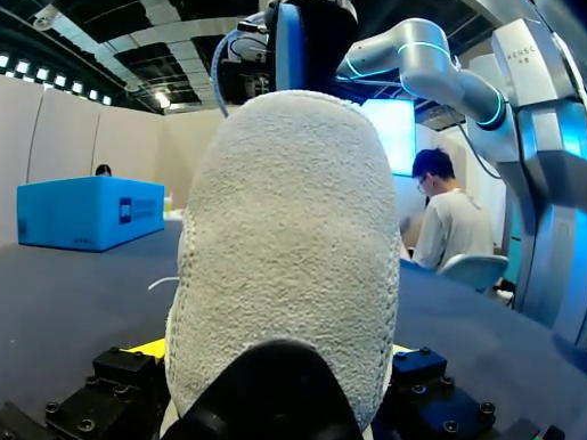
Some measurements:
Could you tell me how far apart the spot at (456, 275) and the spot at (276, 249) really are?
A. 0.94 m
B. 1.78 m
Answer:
A.
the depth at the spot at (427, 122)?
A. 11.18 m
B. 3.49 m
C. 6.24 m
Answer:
B.
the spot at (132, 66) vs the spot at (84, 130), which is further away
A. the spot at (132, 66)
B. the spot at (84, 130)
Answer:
A.
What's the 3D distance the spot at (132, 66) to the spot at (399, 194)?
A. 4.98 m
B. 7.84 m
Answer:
A.
